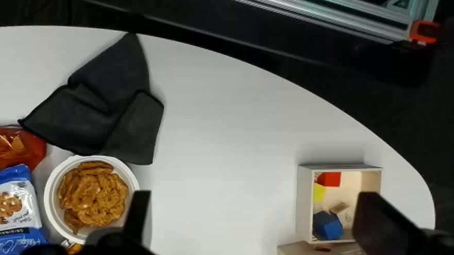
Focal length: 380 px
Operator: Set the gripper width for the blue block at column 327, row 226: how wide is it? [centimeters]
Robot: Best guess: 4.9 cm.
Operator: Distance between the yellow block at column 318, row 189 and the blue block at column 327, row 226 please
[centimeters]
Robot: Estimated: 7.0 cm.
